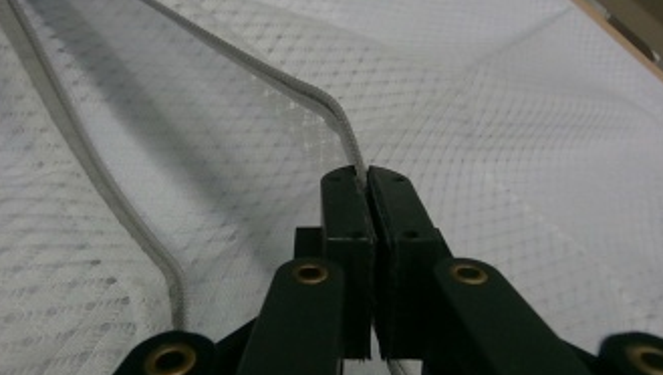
In three-dimensional space, how far apart are pixel (607, 128) and pixel (35, 307)? Answer in m. Leave out the unit.
0.277
How far does pixel (607, 128) lie from the point of view of this shot? Answer in m. Leave out the unit.
0.250
i need the depth for pixel (387, 7)
Answer in m. Leave out the unit.
0.231
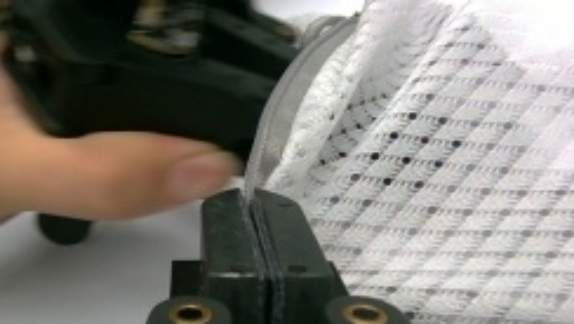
In three-dimensional space, how far apart are pixel (269, 27) and pixel (5, 301)? Answer in m. Leave out the unit.
0.145
How far does pixel (90, 261) lie from the point of view of this shot? Answer in m. Leave out the unit.
0.199
i need the depth for pixel (269, 27)
Answer in m. Leave out the unit.
0.174
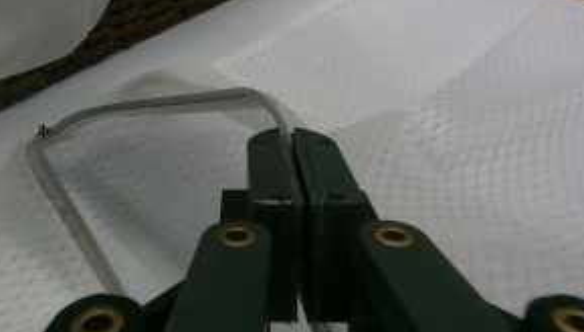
In three-dimensional space, how far apart are pixel (292, 13) and pixel (21, 158)? Answer in m. Leave out the unit.
0.213
How far does pixel (21, 158) lie from the point of view of this shot? Answer in m. Leave out the unit.
0.223
i need the depth for pixel (106, 185)
Answer in m. Leave out the unit.
0.208
